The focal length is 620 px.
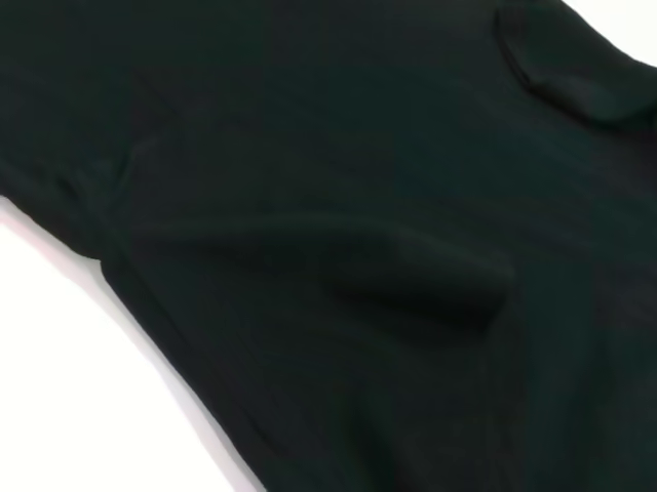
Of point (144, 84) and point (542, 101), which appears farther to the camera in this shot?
point (542, 101)

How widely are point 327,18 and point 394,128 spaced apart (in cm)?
10.3

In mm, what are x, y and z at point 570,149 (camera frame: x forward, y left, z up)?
(431, -170, 69)

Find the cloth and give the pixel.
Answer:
(411, 288)

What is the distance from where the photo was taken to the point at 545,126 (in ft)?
1.447

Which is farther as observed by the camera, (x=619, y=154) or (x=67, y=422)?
(x=619, y=154)

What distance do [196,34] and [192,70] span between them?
31 millimetres

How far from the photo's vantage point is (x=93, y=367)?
0.238 meters

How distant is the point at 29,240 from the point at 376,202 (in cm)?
17.6

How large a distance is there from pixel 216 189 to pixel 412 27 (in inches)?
8.94

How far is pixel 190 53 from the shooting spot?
37.5 centimetres

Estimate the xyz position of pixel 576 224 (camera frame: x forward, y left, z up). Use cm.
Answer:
(38.4, -15.5, 1.5)

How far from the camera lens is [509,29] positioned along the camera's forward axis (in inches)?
19.43

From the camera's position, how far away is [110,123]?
1.082ft

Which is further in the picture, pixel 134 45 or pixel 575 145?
pixel 575 145

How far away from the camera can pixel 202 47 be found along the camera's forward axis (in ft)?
1.246

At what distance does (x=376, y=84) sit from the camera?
416 millimetres

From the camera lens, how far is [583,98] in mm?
461
